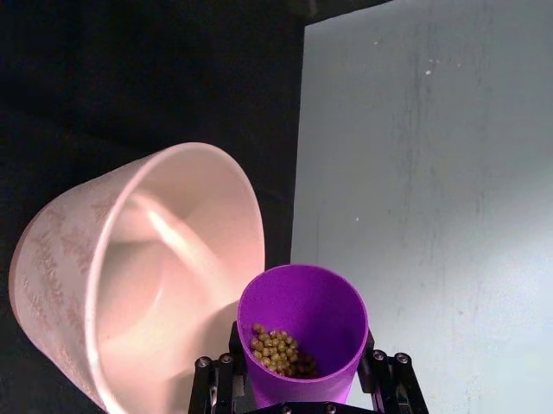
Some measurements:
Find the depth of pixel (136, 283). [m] Depth: 0.210 m.
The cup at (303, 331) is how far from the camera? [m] Its depth is about 0.170 m.
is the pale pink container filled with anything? No, the pale pink container looks empty.
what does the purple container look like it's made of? It looks like plastic.
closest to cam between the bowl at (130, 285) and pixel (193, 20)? The bowl at (130, 285) is nearer.
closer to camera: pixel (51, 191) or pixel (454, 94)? Pretty sure it's pixel (51, 191).
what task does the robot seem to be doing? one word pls Pouring
